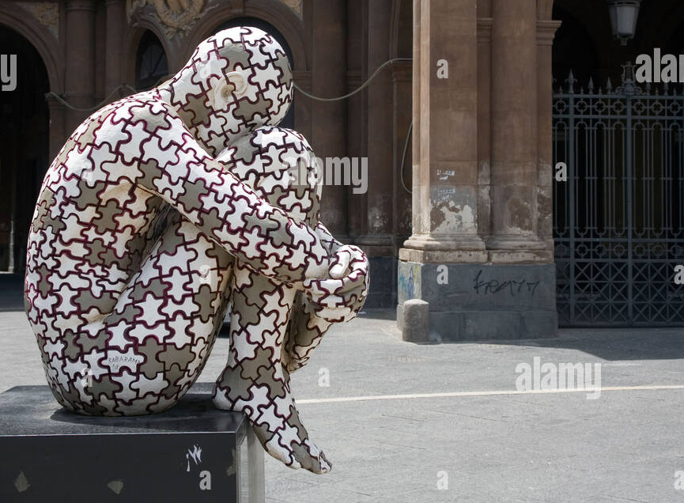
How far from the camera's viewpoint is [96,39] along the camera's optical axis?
2004 centimetres

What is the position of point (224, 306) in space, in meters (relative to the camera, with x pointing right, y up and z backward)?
(-0.42, -0.20, -3.83)

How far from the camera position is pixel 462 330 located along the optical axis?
39.5ft

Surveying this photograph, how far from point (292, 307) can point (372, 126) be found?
12.9 m

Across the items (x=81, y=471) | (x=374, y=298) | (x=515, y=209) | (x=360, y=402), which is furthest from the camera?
(x=374, y=298)

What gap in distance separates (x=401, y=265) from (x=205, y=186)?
942 cm

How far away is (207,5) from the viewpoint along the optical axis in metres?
17.7

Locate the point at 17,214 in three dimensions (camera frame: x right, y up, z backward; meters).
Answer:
(-8.34, 0.94, -27.29)

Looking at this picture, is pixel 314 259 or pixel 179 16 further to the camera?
pixel 179 16

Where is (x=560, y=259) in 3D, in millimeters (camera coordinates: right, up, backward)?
(2698, -91, -13246)

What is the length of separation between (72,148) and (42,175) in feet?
74.1

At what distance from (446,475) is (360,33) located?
12.8 metres

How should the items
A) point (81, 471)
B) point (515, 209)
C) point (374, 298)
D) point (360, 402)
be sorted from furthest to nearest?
point (374, 298), point (515, 209), point (360, 402), point (81, 471)

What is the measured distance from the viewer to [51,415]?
3775 mm

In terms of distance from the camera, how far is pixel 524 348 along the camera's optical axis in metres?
11.4

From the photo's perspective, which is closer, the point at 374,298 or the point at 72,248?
the point at 72,248

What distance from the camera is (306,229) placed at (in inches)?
144

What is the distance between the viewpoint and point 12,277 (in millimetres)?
25796

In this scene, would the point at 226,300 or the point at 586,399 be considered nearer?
the point at 226,300

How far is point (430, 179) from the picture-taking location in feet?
40.2

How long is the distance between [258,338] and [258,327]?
1.7 inches

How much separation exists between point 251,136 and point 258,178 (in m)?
0.17

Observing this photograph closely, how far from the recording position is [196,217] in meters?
3.54
